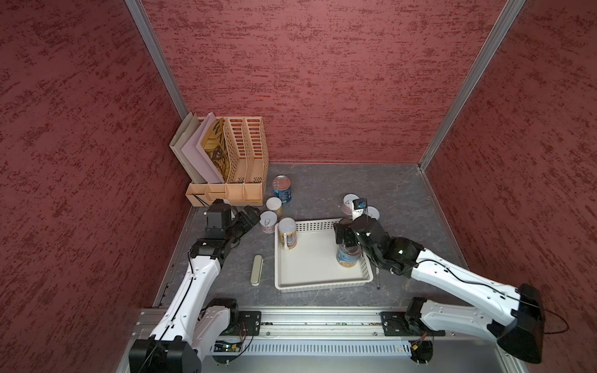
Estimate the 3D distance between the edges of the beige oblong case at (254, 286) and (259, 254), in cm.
11.1
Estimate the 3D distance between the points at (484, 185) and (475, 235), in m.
0.203
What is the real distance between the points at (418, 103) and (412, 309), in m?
0.816
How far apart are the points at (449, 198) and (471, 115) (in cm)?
37.2
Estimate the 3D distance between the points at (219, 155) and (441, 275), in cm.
93.5
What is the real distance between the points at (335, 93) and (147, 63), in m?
0.706
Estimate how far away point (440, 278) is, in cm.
47.8
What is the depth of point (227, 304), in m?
0.655
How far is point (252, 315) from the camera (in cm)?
76.6
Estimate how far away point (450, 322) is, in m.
0.559
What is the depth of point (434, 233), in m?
0.982
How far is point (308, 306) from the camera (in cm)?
79.7
